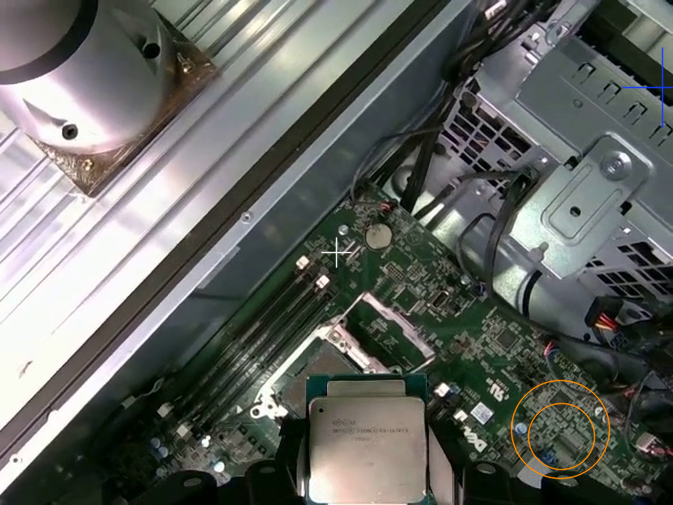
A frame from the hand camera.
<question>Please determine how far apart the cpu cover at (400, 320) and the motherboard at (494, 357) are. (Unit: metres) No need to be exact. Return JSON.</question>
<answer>{"result_m": 0.08}</answer>
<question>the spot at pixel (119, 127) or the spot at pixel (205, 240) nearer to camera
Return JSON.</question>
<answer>{"result": "spot at pixel (205, 240)"}</answer>
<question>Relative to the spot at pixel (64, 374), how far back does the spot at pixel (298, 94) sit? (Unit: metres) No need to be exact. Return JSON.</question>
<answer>{"result_m": 0.19}</answer>
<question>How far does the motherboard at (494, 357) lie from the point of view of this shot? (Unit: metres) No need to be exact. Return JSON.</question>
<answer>{"result_m": 0.31}</answer>
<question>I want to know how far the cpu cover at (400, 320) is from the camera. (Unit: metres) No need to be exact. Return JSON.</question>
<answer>{"result_m": 0.32}</answer>
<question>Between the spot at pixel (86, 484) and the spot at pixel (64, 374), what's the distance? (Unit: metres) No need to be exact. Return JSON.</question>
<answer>{"result_m": 0.14}</answer>
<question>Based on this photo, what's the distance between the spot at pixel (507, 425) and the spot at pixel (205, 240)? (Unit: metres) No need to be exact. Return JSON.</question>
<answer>{"result_m": 0.26}</answer>
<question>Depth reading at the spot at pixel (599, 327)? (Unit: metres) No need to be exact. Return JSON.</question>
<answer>{"result_m": 0.28}</answer>
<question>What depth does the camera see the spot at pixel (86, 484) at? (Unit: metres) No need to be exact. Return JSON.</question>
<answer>{"result_m": 0.26}</answer>
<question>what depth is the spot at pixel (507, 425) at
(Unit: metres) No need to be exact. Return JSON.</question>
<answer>{"result_m": 0.30}</answer>
